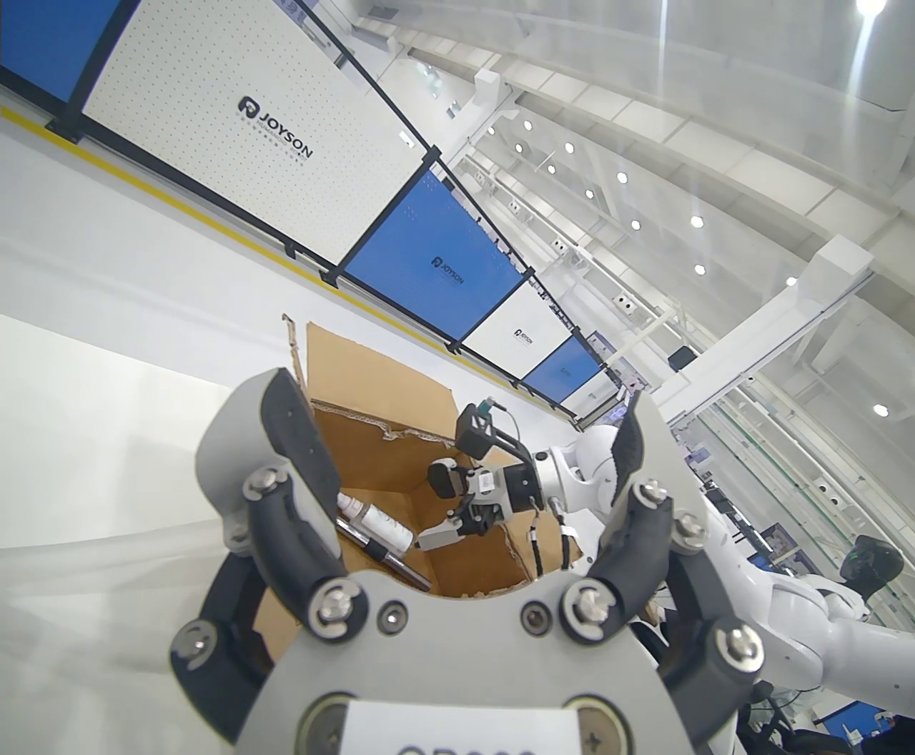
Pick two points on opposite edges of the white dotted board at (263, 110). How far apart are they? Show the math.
True span ≈ 93.0 cm
Edge pixels: (215, 191), (307, 37)
Span in the image = sqrt((307 - 215)^2 + (191 - 37)^2) = 179 px
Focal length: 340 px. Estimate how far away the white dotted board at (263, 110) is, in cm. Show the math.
Depth = focal length * true span / span in the image = 340 * 93.0 / 179 = 176.6 cm
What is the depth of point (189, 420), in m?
0.423
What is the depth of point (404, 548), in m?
0.503
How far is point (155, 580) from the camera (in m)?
0.299
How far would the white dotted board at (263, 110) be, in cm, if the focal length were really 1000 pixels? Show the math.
Depth = focal length * true span / span in the image = 1000 * 93.0 / 179 = 519.6 cm
